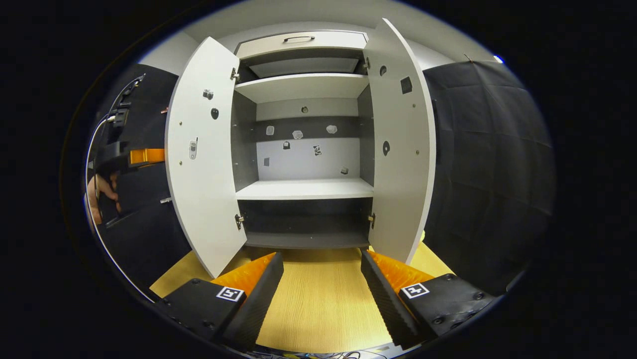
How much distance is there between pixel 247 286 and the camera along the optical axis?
0.074 metres

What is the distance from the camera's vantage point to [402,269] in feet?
0.286

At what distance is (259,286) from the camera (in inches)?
3.04

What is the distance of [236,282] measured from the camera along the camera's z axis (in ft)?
0.244
